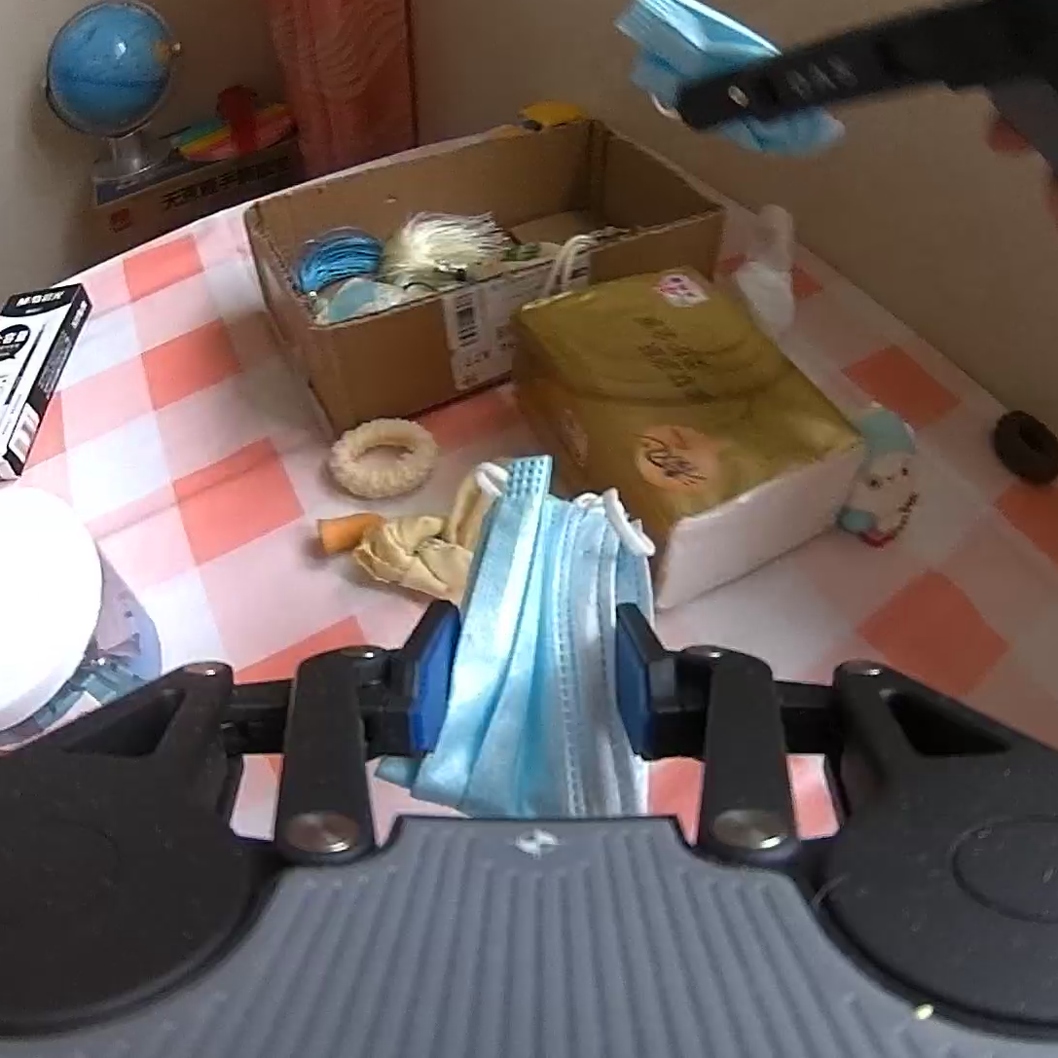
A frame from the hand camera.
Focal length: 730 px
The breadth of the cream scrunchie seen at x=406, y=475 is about 5 cm.
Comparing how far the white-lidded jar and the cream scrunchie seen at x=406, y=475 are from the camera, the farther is the cream scrunchie.
